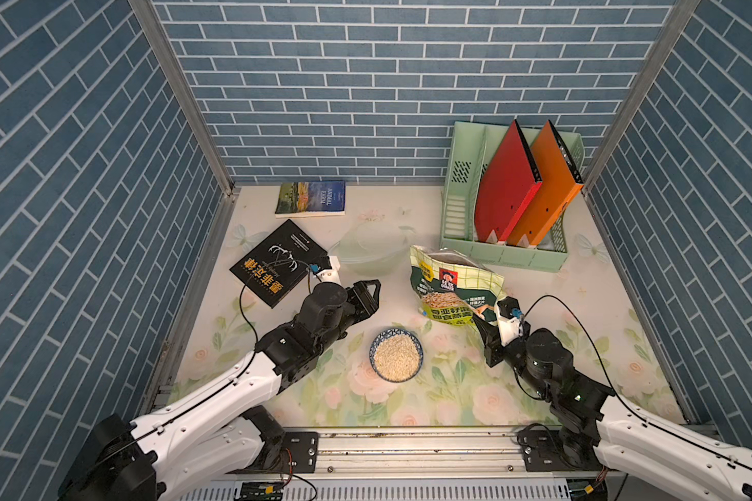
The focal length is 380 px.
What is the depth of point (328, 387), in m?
0.832
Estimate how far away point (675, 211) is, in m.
0.889
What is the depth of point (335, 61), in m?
0.947
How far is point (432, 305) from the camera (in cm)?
79.0
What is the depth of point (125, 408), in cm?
79.7
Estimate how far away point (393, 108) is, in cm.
105.1
